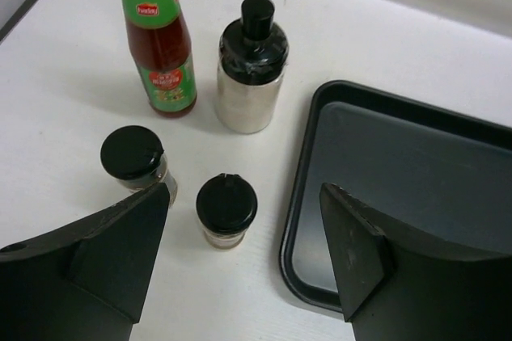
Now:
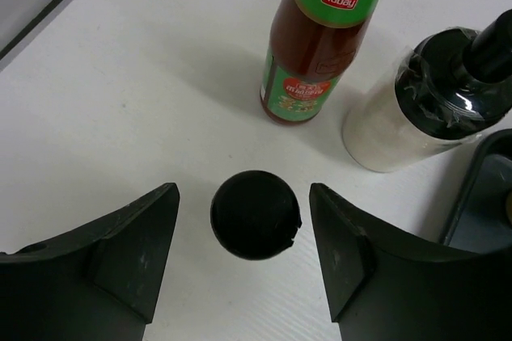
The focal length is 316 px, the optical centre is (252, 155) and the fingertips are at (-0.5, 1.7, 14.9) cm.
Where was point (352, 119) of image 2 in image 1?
[216, 100]
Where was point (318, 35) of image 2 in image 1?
[153, 37]
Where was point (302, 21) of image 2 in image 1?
[136, 30]
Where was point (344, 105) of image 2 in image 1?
[212, 94]
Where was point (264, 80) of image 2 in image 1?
[143, 86]
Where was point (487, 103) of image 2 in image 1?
[270, 53]
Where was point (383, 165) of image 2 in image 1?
[255, 125]
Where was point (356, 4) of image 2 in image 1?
[158, 11]
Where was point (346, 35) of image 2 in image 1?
[167, 32]
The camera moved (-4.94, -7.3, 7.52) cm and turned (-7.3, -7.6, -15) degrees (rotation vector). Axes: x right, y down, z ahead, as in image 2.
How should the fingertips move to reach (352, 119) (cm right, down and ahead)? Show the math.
Match in image 1: (216, 100)
Lens distortion: small
With the camera's turn undone = (216, 100) rotated by (7.3, 7.6, 15) degrees = (278, 56)
Disparity in x = 278 − 352 = -74 px
Pixels from centre = 278 − 252 = 26 px
Depth = (focal length × move right − pixels from centre × move ahead) / disparity = (316 × (-4.94) − 26 × 7.52) / (-74) = (-1561.04 − 195.52) / (-74) = -1756.56 / (-74) = 23.7 cm
Right of the camera = (x − centre x) × depth / focal length = (352 − 252) × 23.7 / 316 = 7.5 cm
Down from the camera = (y − centre y) × depth / focal length = (119 − 155) × 23.7 / 316 = -2.7 cm
From the fingertips = (right, down, depth) − fingertips = (7.5, -2.7, 23.7) − (-0.5, 1.7, 14.9) = (8.0, -4.4, 8.8) cm
If I closed now, would that point be between the fingertips? no
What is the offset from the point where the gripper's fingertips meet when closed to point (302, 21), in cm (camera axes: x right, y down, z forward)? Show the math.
Match in image 1: (136, 30)
Lens distortion: small
With the camera's turn undone = (136, 30) rotated by (7.3, 7.6, 15) degrees = (217, -36)
Disparity in x = 217 − 302 = -85 px
Pixels from centre = 217 − 252 = -35 px
Depth = (focal length × move right − pixels from centre × move ahead) / disparity = (316 × (-4.94) − (-35) × 7.52) / (-85) = (-1561.04 − (-263.2)) / (-85) = -1297.84 / (-85) = 15.3 cm
Right of the camera = (x − centre x) × depth / focal length = (302 − 252) × 15.3 / 316 = 2.4 cm
Down from the camera = (y − centre y) × depth / focal length = (21 − 155) × 15.3 / 316 = -6.5 cm
From the fingertips = (right, down, depth) − fingertips = (2.4, -6.5, 15.3) − (-0.5, 1.7, 14.9) = (2.9, -8.2, 0.4) cm
If I closed now, would that point be between the fingertips? no
